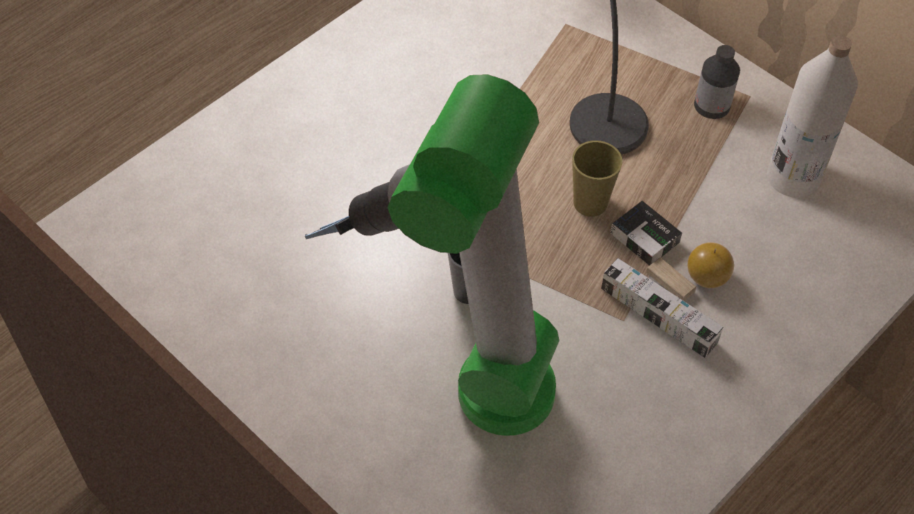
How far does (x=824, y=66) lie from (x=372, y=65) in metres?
0.779

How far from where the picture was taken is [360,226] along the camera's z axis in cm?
164.7

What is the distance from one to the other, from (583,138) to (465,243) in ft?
2.357

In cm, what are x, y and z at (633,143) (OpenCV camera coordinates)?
(29.3, -18.9, 216.8)

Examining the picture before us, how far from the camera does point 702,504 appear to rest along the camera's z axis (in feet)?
5.957

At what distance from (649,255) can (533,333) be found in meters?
0.350

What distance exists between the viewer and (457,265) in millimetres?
1910

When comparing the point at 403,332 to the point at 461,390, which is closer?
the point at 461,390

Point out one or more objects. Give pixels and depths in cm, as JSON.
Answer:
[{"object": "box", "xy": [661, 308], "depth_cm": 194.6}, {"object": "bottle", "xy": [717, 83], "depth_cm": 215.4}]

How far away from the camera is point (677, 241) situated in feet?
6.759

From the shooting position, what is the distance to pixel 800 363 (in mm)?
1948

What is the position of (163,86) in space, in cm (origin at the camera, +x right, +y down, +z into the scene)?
(-75.4, -43.7, 335.7)

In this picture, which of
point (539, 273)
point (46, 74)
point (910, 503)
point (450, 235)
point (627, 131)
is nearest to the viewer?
point (450, 235)

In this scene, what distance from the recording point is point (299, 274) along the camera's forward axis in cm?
202.9

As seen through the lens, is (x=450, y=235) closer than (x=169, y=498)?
Yes

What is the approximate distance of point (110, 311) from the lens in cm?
158.0

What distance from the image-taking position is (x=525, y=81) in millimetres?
2268

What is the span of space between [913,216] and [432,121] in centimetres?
80.2
